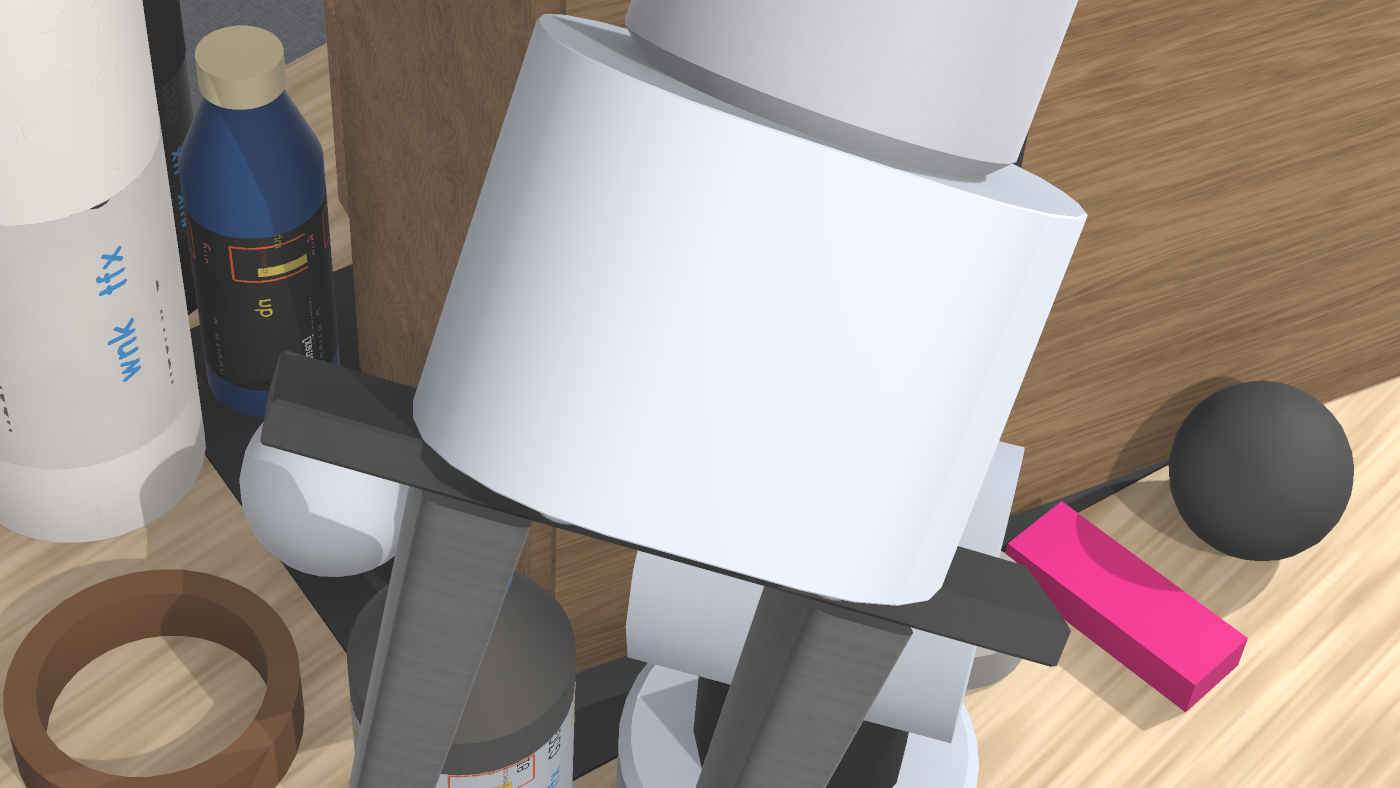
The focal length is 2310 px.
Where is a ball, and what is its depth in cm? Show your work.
Pixel: (1261, 471)
Opposite edges: (1169, 471), (1353, 471)
Apparent size = 1353 - 1169 = 184 px
Real size ≈ 6.5 cm
Distance = focal length * real size / apparent size = 2310 * 6.5 / 184 = 81.6 cm
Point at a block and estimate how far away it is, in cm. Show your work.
Pixel: (1128, 607)
Opposite edges: (1026, 529), (1222, 679)
Apparent size = sqrt((1222 - 1026)^2 + (679 - 529)^2) = 247 px
Real size ≈ 8.9 cm
Distance = focal length * real size / apparent size = 2310 * 8.9 / 247 = 83.2 cm
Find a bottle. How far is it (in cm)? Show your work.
Pixel: (255, 219)
Opposite edges: (187, 229), (327, 211)
Apparent size = sqrt((327 - 187)^2 + (229 - 211)^2) = 141 px
Real size ≈ 5.0 cm
Distance = focal length * real size / apparent size = 2310 * 5.0 / 141 = 81.9 cm
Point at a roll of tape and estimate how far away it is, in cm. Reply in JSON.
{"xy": [150, 616], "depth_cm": 80.7}
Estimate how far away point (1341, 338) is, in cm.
89.8
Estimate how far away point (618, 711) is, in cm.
80.3
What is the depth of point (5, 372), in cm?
77.7
